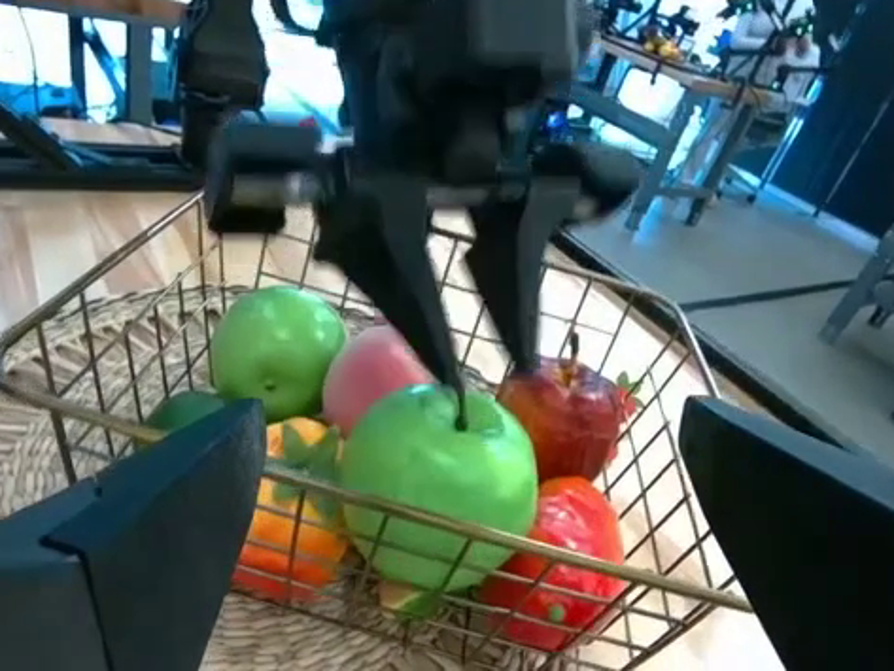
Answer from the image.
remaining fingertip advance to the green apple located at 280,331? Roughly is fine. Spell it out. twenty-one centimetres
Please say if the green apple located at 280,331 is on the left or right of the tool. left
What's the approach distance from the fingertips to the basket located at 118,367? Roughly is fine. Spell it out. twenty-seven centimetres
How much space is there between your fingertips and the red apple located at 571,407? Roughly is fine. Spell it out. twenty-three centimetres
